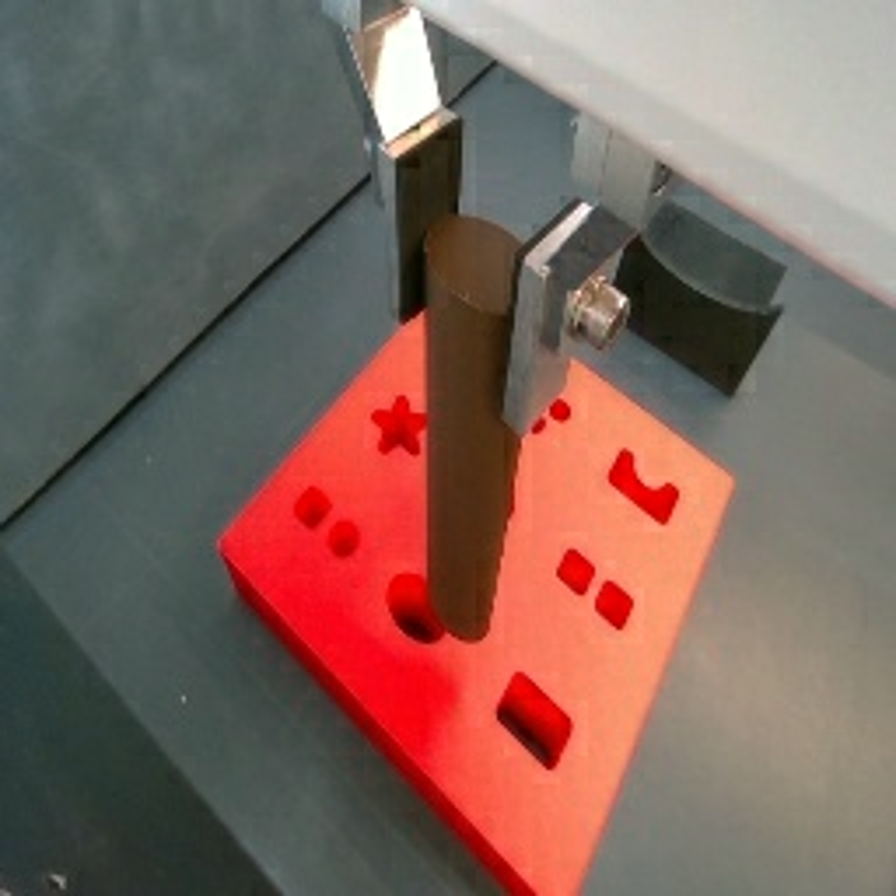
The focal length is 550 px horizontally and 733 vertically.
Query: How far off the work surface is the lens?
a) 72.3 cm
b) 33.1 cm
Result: b
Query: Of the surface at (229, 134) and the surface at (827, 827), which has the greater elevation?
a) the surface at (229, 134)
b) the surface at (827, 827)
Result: a
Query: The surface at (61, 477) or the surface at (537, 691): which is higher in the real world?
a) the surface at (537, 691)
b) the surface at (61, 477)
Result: a
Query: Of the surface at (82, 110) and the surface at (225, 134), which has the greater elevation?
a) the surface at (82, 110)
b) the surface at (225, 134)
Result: a
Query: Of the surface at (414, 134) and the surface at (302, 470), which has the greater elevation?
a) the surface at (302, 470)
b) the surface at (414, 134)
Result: b
